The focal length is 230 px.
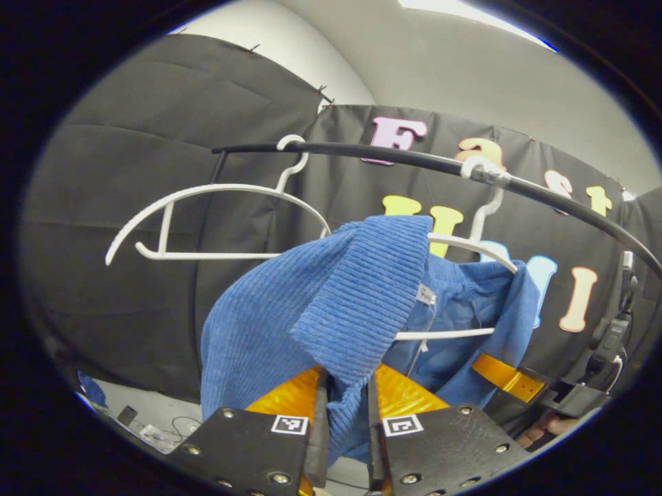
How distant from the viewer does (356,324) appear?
100 mm

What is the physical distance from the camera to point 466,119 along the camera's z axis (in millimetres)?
741

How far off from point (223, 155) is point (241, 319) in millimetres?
404

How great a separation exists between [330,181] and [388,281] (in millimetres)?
985

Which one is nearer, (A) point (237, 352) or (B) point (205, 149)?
(A) point (237, 352)

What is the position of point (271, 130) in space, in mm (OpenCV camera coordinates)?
(-309, -672, 933)

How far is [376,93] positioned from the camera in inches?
111.45

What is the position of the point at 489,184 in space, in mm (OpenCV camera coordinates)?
(147, -69, 158)

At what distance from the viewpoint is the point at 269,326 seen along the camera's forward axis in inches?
4.83

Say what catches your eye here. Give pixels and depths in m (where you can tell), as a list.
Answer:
- blue corduroy garment (321, 310): 0.104 m
- white hanger (472, 244)
- black rail (396, 157): 0.202 m

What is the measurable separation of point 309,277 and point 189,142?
0.914 metres

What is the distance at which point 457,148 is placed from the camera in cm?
78.5

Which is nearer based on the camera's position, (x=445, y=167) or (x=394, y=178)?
(x=445, y=167)

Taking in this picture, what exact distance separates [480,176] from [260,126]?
1058 mm

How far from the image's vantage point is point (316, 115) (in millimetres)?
1120

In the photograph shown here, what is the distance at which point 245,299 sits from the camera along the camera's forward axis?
12.1 centimetres

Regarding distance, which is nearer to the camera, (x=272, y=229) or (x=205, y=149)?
(x=205, y=149)

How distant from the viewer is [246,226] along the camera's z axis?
92.3 centimetres
